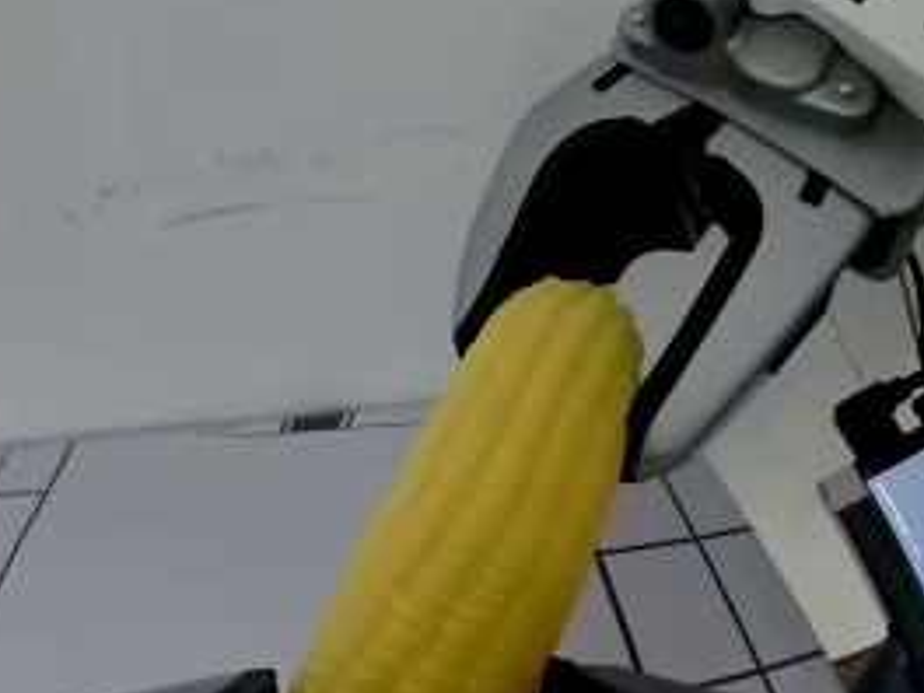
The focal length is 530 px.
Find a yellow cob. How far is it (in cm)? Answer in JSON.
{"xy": [467, 579], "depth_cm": 9.1}
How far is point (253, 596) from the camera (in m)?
0.223
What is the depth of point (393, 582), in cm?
9.1
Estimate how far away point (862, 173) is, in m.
0.097
